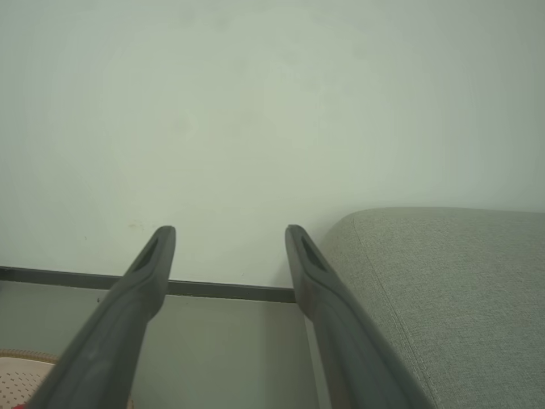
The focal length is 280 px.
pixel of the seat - (473, 296)
